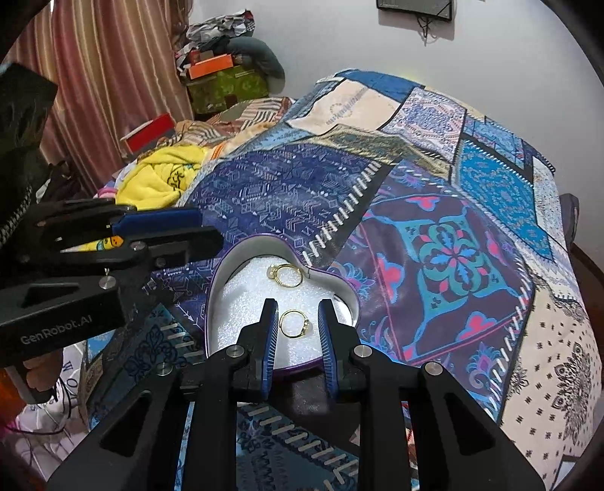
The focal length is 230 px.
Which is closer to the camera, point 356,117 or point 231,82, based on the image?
point 356,117

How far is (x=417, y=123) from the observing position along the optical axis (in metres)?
0.452

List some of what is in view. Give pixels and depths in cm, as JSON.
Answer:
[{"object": "heart-shaped box", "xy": [286, 302], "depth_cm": 15.4}, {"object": "patchwork bedspread", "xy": [446, 264], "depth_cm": 16.8}]

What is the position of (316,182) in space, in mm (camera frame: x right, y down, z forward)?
(16, -67, 245)

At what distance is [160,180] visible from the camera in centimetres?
41.6

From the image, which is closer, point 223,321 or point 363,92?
point 223,321

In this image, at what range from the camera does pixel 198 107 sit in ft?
4.613

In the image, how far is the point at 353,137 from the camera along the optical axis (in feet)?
1.173

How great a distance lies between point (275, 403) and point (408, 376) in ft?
0.334

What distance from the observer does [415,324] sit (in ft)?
0.523

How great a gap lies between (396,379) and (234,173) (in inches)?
10.86

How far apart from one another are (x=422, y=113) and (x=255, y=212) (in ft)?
1.756

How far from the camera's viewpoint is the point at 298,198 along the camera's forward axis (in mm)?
234

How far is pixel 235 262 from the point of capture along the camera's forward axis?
0.166 m

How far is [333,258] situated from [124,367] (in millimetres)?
203

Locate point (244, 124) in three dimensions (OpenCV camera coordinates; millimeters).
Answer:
(-239, -512, 871)

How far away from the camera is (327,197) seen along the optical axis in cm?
23.2

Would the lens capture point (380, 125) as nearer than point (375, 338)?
No
